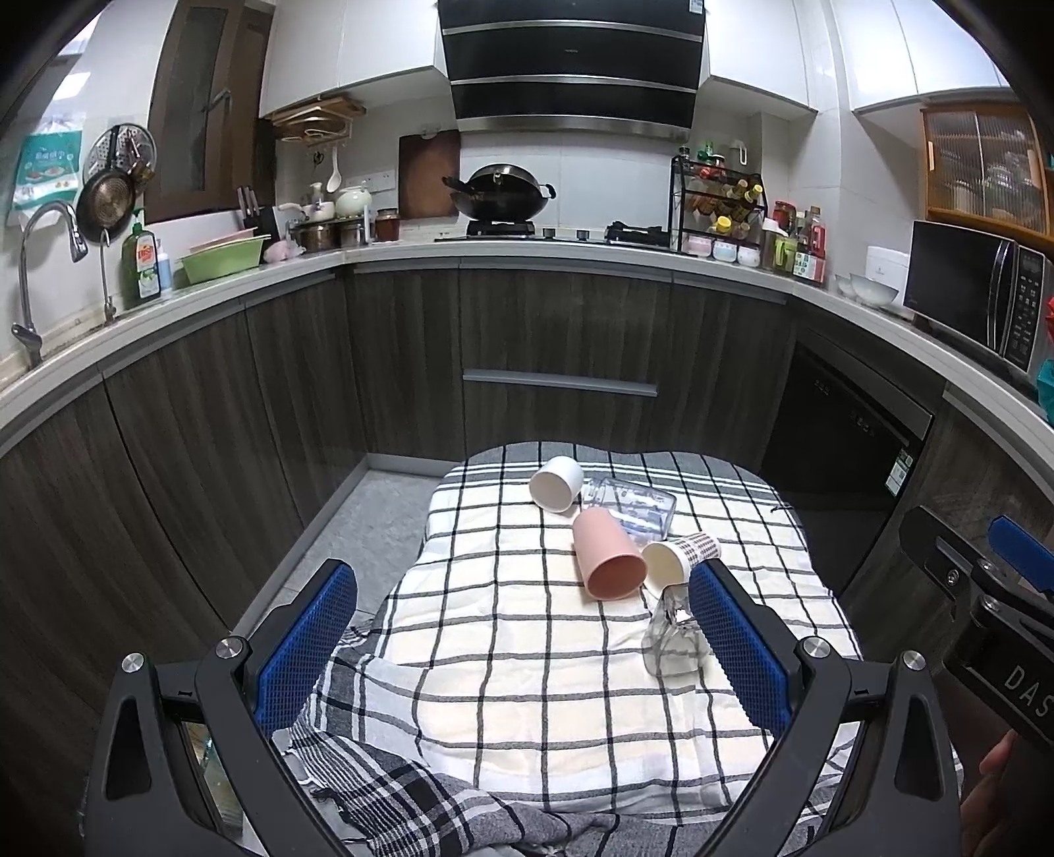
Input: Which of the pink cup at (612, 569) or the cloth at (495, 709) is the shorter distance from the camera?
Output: cloth
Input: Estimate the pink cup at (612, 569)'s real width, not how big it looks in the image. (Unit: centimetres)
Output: 6.6
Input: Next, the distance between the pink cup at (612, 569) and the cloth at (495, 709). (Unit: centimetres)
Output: 21.2
